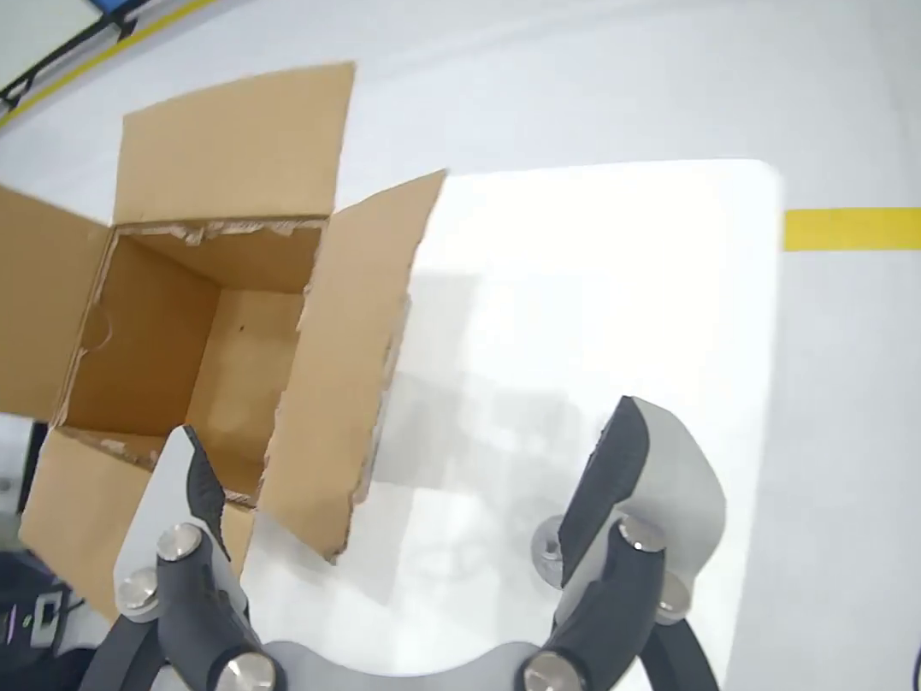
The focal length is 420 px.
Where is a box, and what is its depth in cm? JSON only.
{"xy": [232, 308], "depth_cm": 56.1}
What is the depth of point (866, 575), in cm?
65.0
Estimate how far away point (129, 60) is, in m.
2.116
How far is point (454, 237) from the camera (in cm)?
45.7
